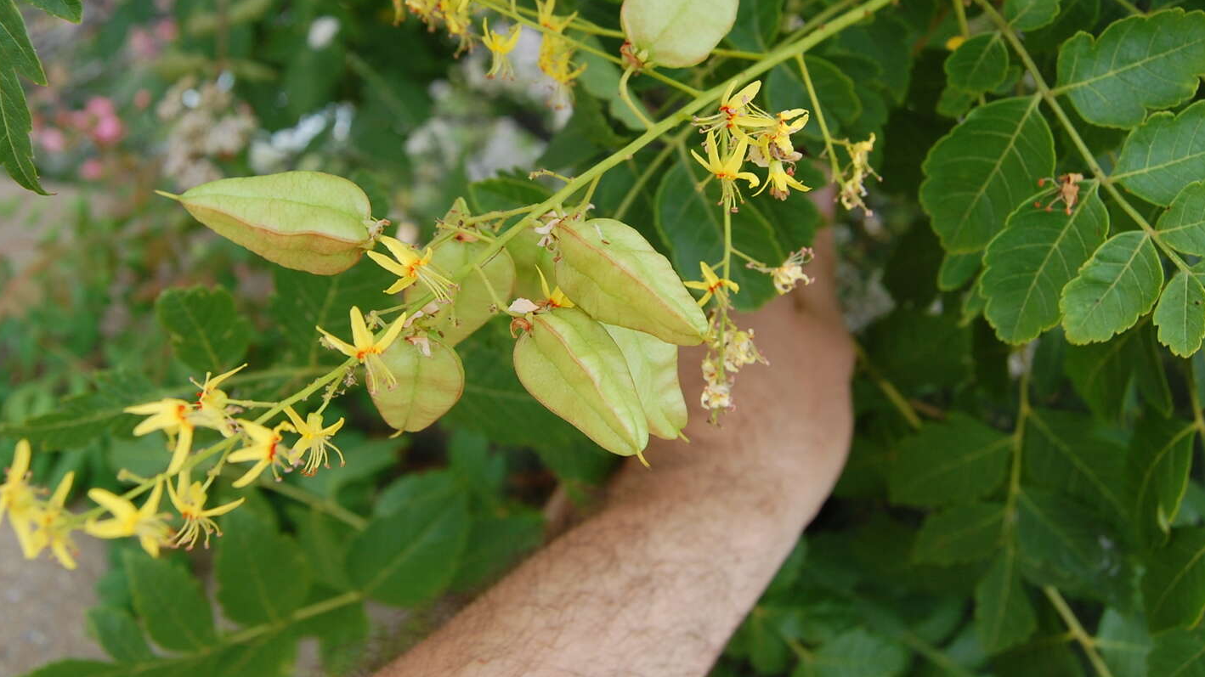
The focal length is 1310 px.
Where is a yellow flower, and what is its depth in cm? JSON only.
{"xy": [16, 495], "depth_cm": 26.2}
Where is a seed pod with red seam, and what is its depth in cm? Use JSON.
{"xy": [289, 218], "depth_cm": 27.3}
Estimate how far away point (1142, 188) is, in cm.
32.4
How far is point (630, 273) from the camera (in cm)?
25.9
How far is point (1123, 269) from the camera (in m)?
0.307
